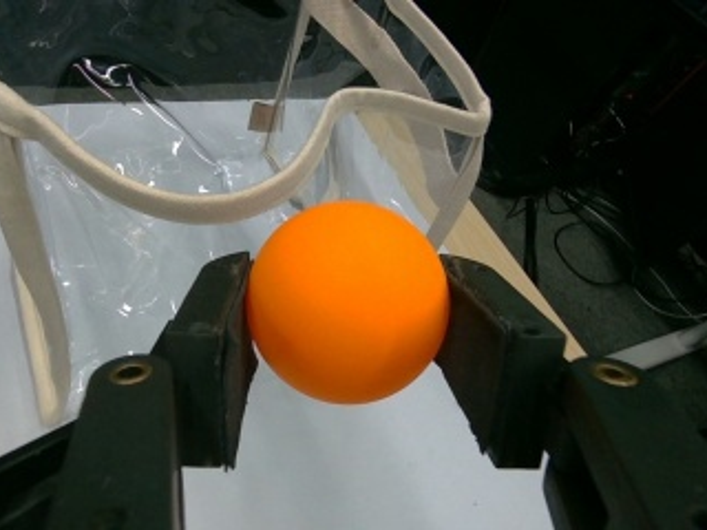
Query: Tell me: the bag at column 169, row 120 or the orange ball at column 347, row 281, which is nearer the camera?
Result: the orange ball
